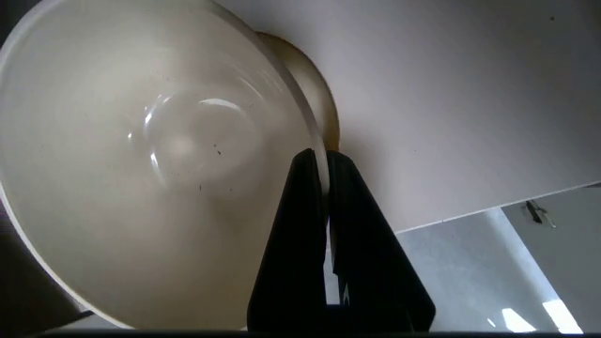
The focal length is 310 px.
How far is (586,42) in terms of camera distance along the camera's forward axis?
15.5 centimetres

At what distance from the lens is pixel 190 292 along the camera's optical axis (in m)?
0.164

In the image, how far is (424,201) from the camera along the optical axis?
0.174 m

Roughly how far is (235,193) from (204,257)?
40 millimetres

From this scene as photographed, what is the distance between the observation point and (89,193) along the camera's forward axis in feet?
0.536

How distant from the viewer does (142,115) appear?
0.173m

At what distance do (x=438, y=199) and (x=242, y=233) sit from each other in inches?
4.40

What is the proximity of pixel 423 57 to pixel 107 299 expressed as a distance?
0.216 metres

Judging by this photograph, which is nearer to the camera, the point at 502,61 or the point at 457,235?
the point at 502,61

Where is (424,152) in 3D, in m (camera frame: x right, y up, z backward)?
(0.072, 0.008, -0.177)

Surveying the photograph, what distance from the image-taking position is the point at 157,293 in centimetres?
16.2

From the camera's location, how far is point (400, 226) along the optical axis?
0.581 ft

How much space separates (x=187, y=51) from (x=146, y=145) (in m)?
0.066

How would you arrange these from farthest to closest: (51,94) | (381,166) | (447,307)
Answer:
(447,307)
(381,166)
(51,94)

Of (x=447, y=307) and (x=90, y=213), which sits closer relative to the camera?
(x=90, y=213)

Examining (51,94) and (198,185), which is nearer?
(51,94)

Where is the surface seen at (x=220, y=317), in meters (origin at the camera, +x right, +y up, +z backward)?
(-0.039, -0.074, -0.149)

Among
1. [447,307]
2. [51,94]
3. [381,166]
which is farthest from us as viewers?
[447,307]

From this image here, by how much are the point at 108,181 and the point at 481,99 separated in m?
0.211

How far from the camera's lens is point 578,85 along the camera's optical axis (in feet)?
0.507

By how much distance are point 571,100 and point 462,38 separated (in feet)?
0.210

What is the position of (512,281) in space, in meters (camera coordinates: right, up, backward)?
(0.343, -0.185, -0.493)

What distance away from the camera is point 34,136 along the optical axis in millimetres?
143
